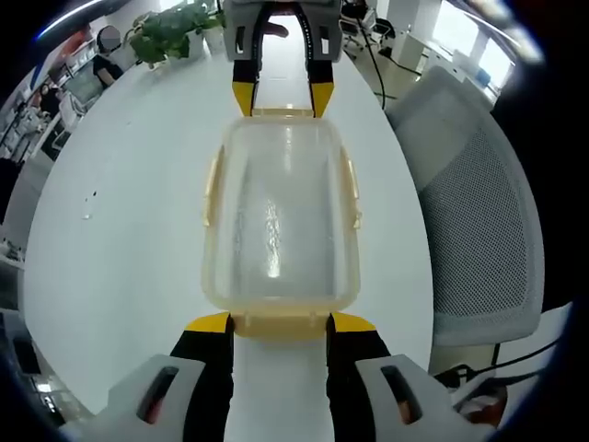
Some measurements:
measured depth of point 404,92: 10.7 in
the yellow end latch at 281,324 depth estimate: 4.4 in
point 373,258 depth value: 8.6 in
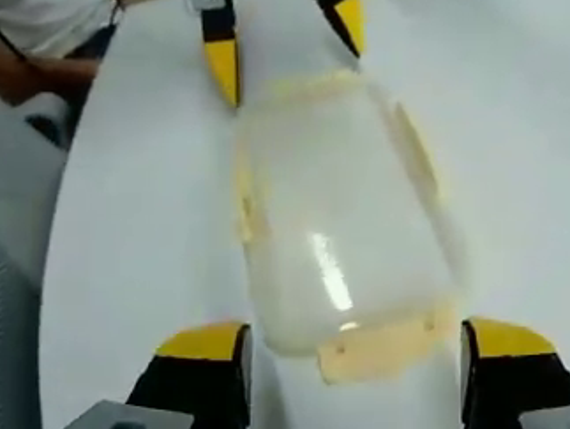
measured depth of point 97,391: 6.7 in
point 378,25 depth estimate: 12.3 in
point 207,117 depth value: 10.6 in
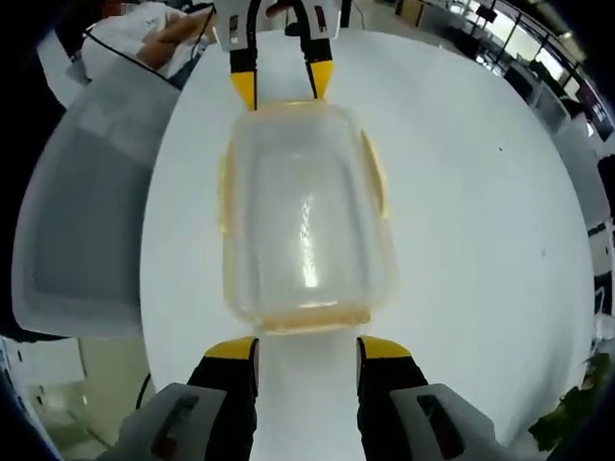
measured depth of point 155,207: 8.7 in
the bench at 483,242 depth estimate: 8.0 in
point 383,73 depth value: 12.1 in
